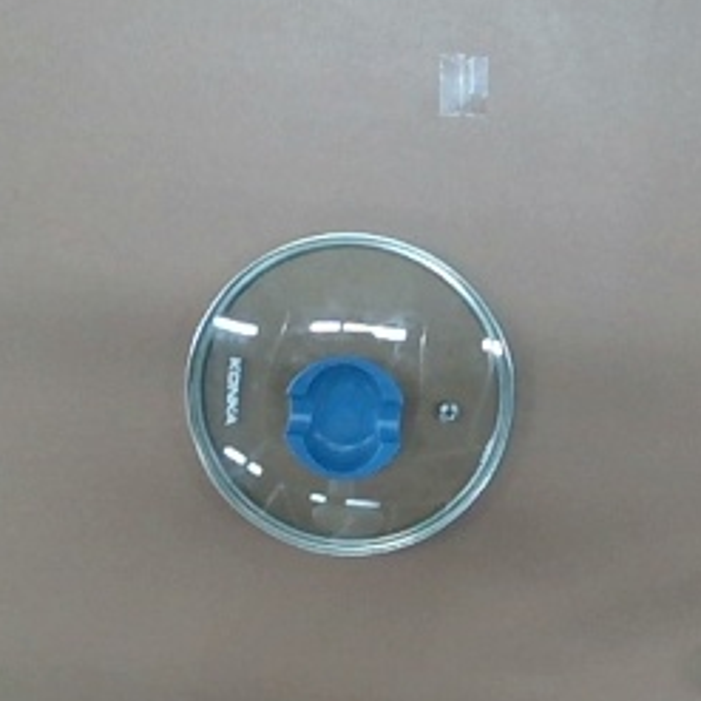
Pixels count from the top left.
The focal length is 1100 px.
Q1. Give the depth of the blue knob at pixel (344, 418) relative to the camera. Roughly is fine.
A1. 53 cm

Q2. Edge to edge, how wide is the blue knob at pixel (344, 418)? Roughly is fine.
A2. 5 cm

